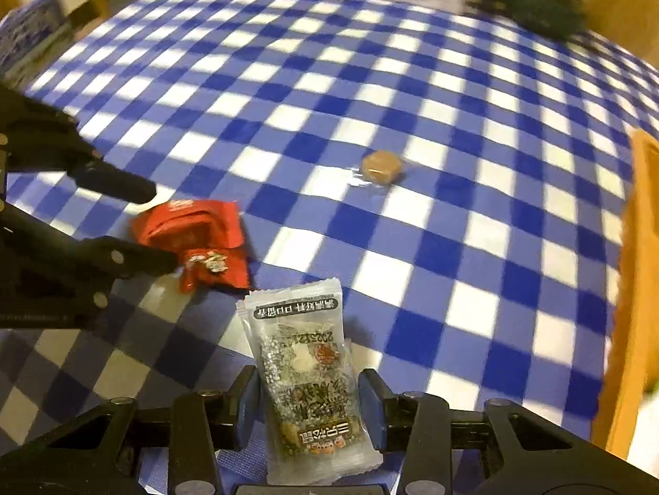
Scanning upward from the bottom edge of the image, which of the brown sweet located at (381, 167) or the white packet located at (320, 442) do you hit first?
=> The white packet.
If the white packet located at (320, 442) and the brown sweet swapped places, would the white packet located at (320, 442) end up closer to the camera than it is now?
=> No.
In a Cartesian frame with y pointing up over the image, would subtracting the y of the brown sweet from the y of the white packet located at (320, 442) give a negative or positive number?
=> Negative.
